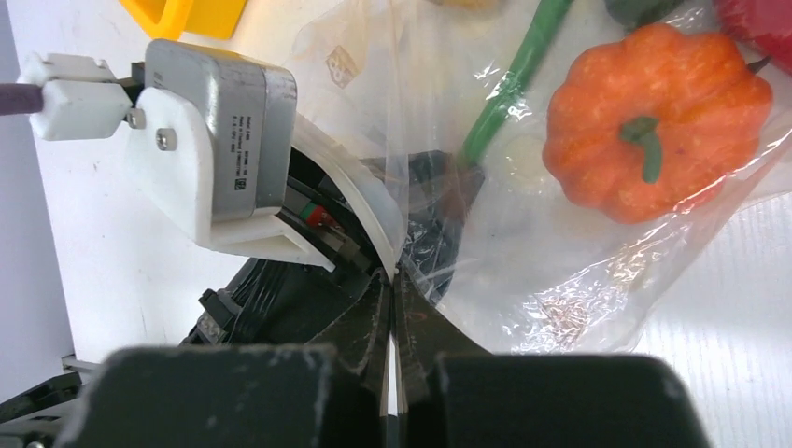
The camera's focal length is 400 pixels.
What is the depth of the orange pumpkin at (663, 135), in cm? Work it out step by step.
Actual span ≈ 8.0 cm
Edge pixels: (590, 49), (706, 186)
Span in the image = √((706 - 590)² + (186 - 49)²) = 180 px
Depth = focal length × actual span / span in the image = 400 × 8.0 / 180 = 17.8 cm
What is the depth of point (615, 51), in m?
0.178
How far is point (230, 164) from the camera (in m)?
0.117
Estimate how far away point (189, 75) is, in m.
0.107
